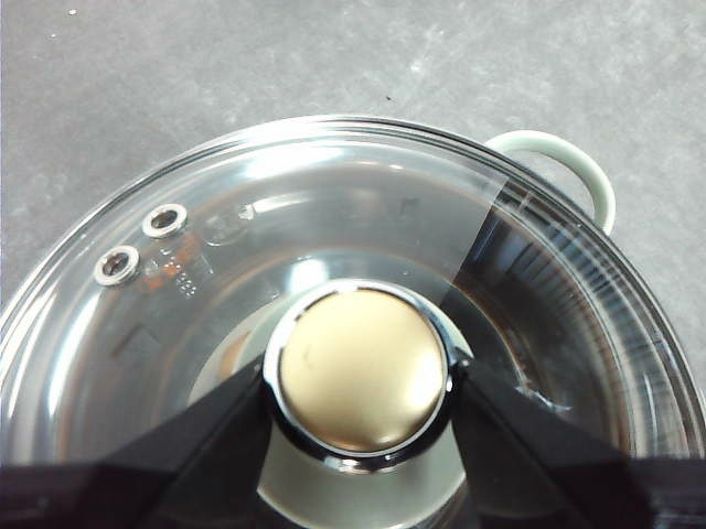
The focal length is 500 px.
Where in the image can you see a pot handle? [574, 165]
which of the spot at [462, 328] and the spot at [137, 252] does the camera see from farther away the spot at [462, 328]
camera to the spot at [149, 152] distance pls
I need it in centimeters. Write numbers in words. thirty-seven centimetres
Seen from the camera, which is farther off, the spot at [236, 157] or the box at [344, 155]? not visible
